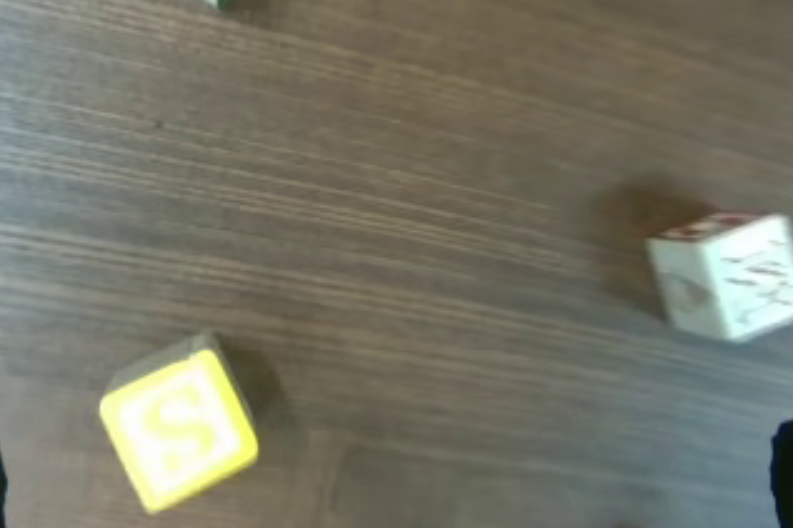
Rotate the picture so its left edge becomes the top. Is the pale wooden cube near [731, 274] now above or below the yellow-faced cube near [176, 414]?
(a) above
(b) below
Answer: b
If the image were flipped left-to-right, on which side of the pale wooden cube near [731, 274] would the yellow-faced cube near [176, 414] be, left or right?
(a) right
(b) left
Answer: a
In a coordinate system for this image where y increases upward, would the yellow-faced cube near [176, 414] get a lower y value than the pale wooden cube near [731, 274]?
(a) no
(b) yes
Answer: b
Cutting away the image from the top down, is the yellow-faced cube near [176, 414] gone before the pale wooden cube near [731, 274]?
(a) yes
(b) no
Answer: b
